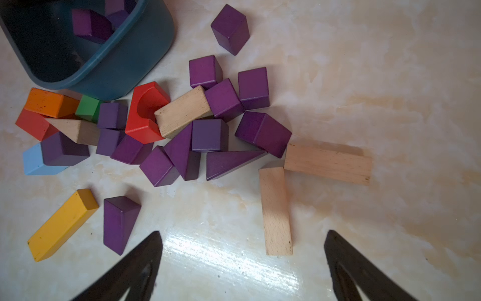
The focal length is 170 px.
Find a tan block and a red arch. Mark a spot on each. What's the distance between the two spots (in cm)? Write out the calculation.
Tan block: at (182, 112), depth: about 17.7 cm
Red arch: at (146, 112), depth: about 19.3 cm
Difference across the image: about 4.7 cm
Depth difference = 19.3 - 17.7 = 1.6 cm
Distance = sqrt(difference across the image^2 + depth difference^2) = sqrt(4.7^2 + 1.6^2) = 5.0 cm
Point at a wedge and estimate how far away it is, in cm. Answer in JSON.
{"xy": [118, 221], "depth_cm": 18.5}
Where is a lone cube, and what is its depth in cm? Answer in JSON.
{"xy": [230, 29], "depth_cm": 18.1}
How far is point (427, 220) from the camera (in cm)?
15.0
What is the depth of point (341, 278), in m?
0.08
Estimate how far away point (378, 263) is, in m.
0.15
